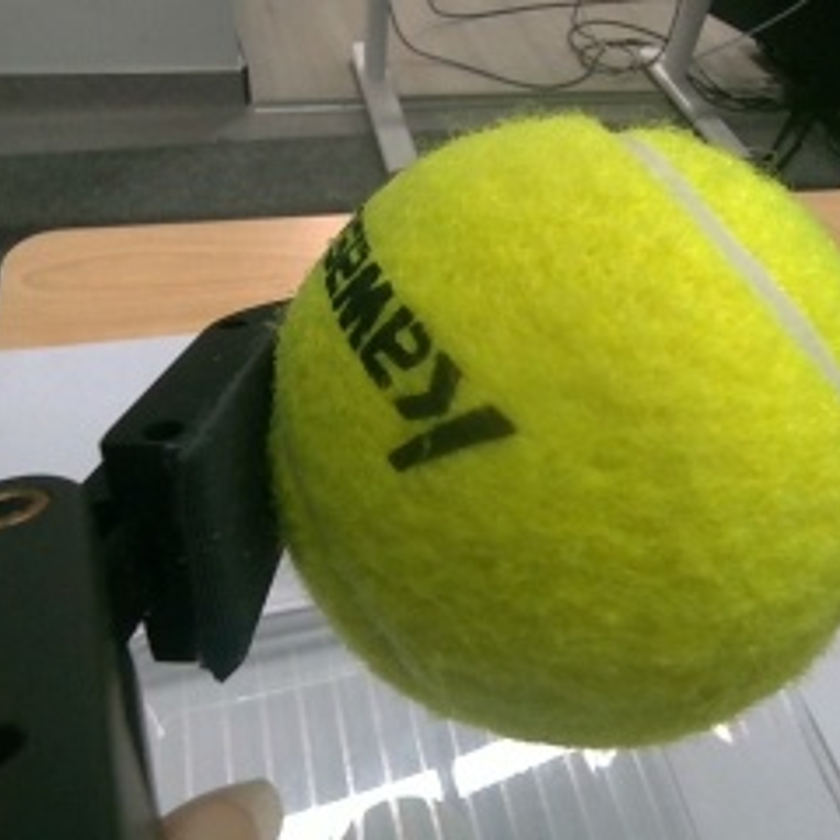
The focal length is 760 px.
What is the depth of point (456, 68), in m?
1.911
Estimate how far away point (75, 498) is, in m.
0.073
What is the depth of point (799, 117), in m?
2.017
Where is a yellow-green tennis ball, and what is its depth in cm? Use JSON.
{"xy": [586, 428], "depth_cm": 5.1}
